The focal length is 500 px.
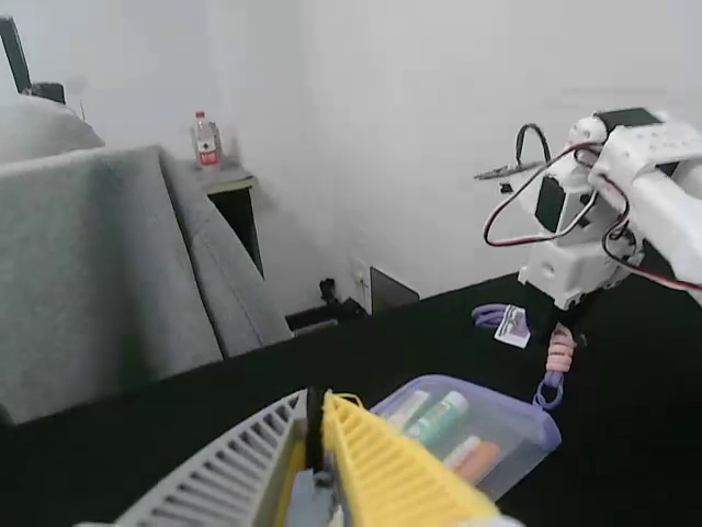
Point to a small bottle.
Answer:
(205, 142)

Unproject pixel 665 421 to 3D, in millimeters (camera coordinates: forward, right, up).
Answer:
(389, 254, -128)

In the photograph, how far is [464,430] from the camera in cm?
39.7

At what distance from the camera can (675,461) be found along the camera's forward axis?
354mm

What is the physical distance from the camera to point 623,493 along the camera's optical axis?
337 millimetres

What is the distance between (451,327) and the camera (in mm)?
511

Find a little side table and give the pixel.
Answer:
[231,181]

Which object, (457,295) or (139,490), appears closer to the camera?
(139,490)

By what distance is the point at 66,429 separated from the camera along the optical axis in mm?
442

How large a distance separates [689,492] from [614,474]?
0.150 feet

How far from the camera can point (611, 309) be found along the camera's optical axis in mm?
524

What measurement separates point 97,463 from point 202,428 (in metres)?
0.09

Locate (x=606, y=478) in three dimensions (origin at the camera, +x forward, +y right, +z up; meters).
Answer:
(0.349, 0.187, -0.155)

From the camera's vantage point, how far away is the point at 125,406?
459mm

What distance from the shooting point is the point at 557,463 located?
0.36 meters

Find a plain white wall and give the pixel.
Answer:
(439,110)

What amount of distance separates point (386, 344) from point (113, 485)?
0.862 ft

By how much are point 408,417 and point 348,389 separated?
2.40 inches

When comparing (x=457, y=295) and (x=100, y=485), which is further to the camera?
(x=457, y=295)
